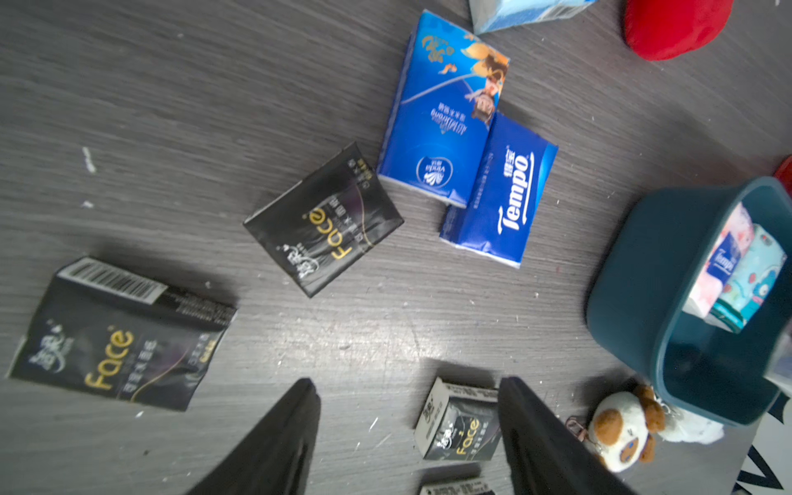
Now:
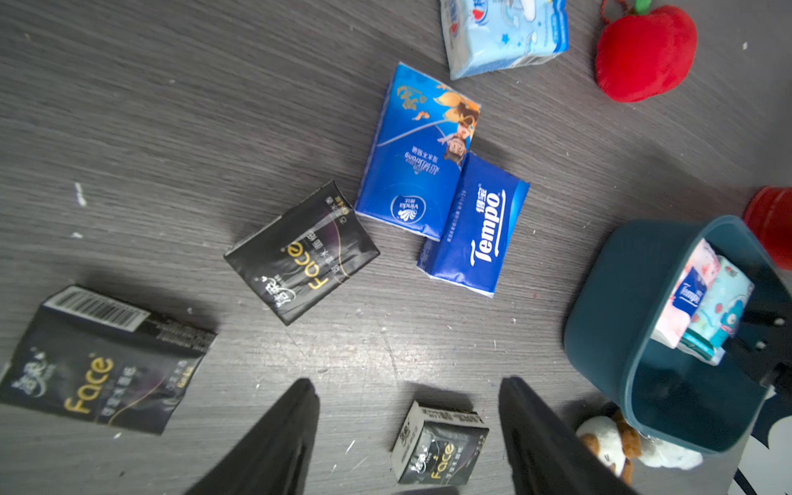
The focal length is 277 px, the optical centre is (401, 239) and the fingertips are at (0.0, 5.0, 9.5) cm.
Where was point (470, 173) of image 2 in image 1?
[497, 134]
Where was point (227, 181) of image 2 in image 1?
[242, 146]
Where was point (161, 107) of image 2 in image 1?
[170, 64]
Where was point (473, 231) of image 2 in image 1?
[500, 197]
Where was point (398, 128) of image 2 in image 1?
[424, 83]
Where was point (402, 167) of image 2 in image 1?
[428, 126]
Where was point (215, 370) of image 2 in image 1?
[236, 347]
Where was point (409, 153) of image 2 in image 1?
[435, 110]
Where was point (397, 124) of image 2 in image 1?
[422, 79]
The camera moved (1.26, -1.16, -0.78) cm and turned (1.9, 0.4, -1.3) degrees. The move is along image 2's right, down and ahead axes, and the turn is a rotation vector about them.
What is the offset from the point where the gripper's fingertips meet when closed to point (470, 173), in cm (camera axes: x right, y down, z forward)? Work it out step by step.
Same point in image 1: (497, 134)
Lens distortion: small
With the camera's turn undone = (497, 134) rotated by (-1.9, -0.4, 1.3) degrees = (496, 147)
Disparity in x = 496 - 470 = 26 px
Pixels from centre = 496 - 401 = 95 px
Depth = (focal length × move right - pixels from centre × move ahead) / disparity = (277 × 1.26 - 95 × (-0.78)) / 26 = (349.02 - (-74.1)) / 26 = 423.12 / 26 = 16.3 cm
Right of the camera ≈ 4.0 cm
Down from the camera ≈ -3.6 cm
Offset = (right, down, depth) - fingertips = (4.0, -3.6, 16.3) - (0.0, 5.0, 9.5) = (4.0, -8.6, 6.8) cm
Between the fingers? no
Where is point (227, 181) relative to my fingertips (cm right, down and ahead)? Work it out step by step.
Same point in image 1: (242, 146)
Lens distortion: small
With the camera's turn undone = (242, 146) rotated by (-1.9, -0.4, 1.3) degrees = (243, 152)
Disparity in y = 152 - 181 = -29 px
Pixels from centre = 152 - 239 = -87 px
Depth = (focal length × move down - pixels from centre × move ahead) / disparity = (277 × (-1.16) - (-87) × (-0.78)) / (-29) = (-321.32 - 67.86) / (-29) = -389.18 / (-29) = 13.4 cm
Right of the camera ≈ -8.5 cm
Down from the camera ≈ -2.6 cm
Offset = (right, down, depth) - fingertips = (-8.5, -2.6, 13.4) - (0.0, 5.0, 9.5) = (-8.5, -7.6, 3.9) cm
Between the fingers? no
